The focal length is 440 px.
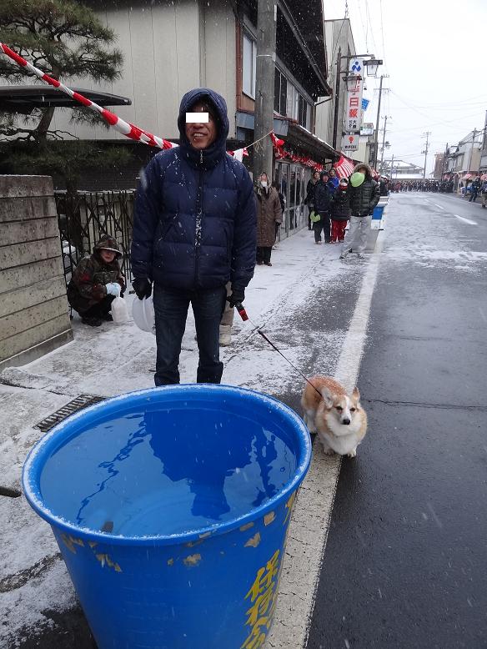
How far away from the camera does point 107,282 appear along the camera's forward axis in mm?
5641

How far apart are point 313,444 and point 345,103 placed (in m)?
34.5

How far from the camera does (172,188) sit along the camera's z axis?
266cm

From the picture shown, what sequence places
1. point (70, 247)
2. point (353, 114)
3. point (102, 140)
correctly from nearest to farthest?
1. point (70, 247)
2. point (102, 140)
3. point (353, 114)

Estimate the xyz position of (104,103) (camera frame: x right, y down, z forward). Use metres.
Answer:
(-2.12, -3.36, 6.76)

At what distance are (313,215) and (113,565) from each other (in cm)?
1227

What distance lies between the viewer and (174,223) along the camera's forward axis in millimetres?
2715

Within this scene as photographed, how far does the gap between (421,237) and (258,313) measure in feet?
35.0

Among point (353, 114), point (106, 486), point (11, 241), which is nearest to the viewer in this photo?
point (106, 486)

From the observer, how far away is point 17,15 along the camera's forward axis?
739cm

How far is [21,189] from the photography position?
163 inches

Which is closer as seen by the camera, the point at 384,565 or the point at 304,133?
the point at 384,565

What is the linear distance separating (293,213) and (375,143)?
51.2 metres

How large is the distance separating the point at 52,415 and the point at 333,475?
216 centimetres

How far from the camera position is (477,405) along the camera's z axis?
3859 mm

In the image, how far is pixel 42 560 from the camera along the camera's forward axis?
86.8 inches

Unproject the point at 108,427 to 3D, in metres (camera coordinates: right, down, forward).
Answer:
(-0.64, 0.49, 2.09)

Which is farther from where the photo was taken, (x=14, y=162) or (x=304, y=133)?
(x=304, y=133)

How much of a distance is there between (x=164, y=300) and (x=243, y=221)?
0.74 meters

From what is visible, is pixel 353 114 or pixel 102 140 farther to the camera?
pixel 353 114

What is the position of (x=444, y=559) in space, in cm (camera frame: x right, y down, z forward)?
(102, 120, 226)

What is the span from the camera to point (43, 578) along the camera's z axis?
2.10 meters

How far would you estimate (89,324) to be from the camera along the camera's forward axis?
559 cm
